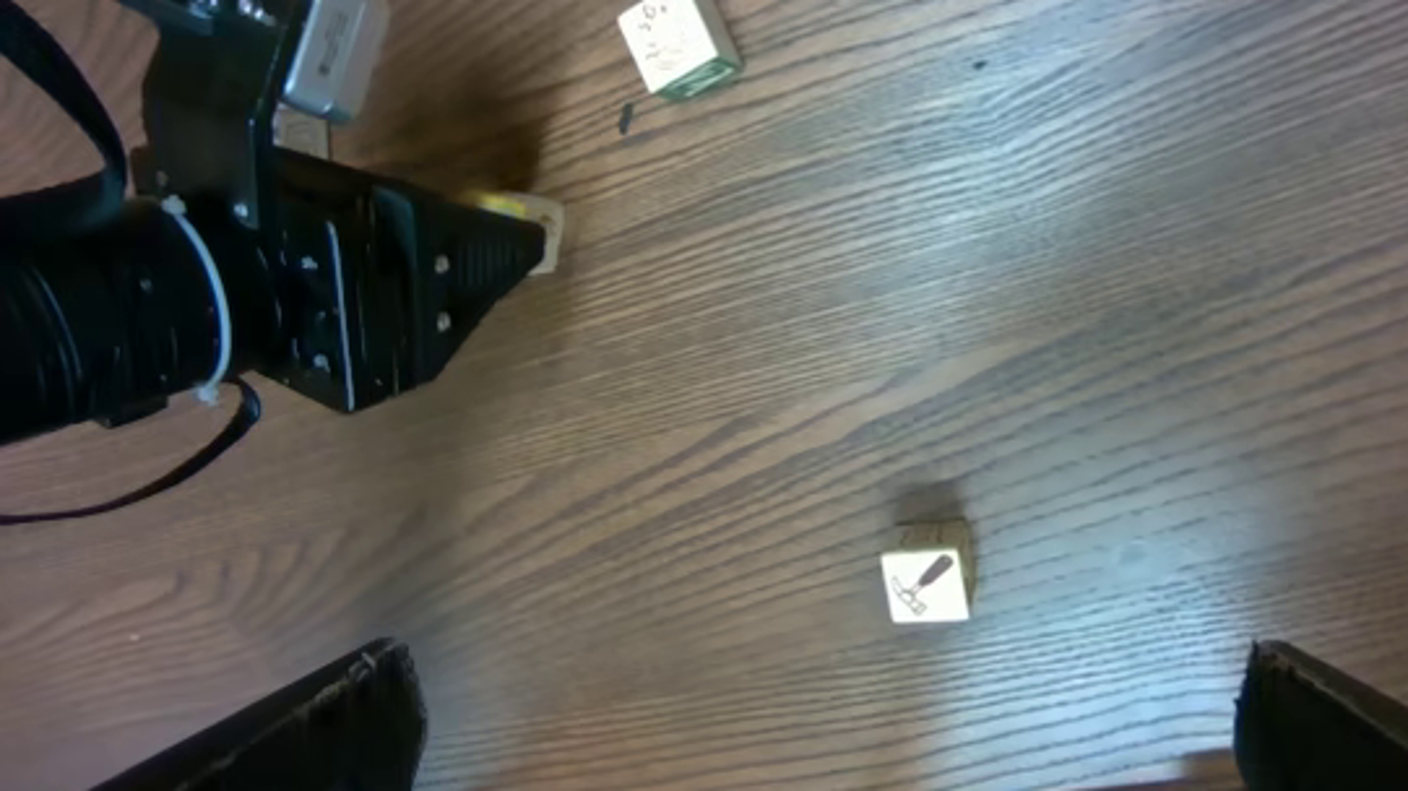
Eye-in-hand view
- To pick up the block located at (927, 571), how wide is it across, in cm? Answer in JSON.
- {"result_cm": 3.5}
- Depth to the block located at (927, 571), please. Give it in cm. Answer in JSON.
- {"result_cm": 32.3}
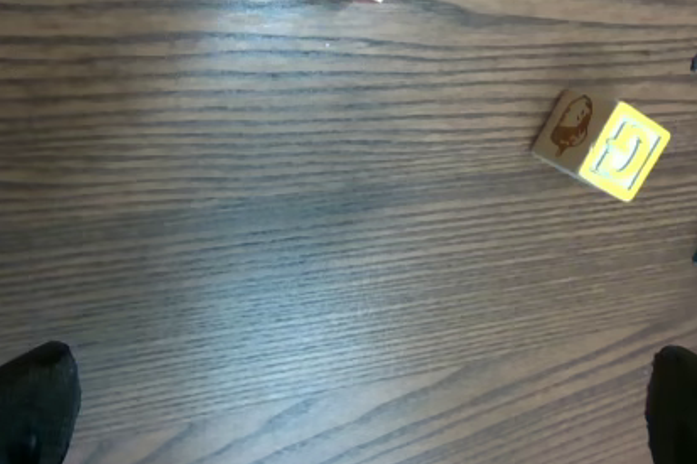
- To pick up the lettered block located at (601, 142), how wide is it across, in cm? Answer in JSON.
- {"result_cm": 4.1}
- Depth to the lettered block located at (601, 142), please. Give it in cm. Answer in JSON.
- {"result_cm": 19.2}
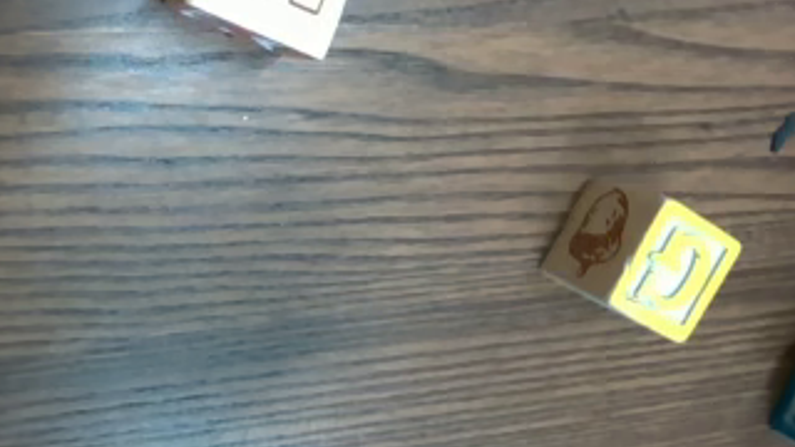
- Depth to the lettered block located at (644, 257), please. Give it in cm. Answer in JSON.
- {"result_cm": 19.6}
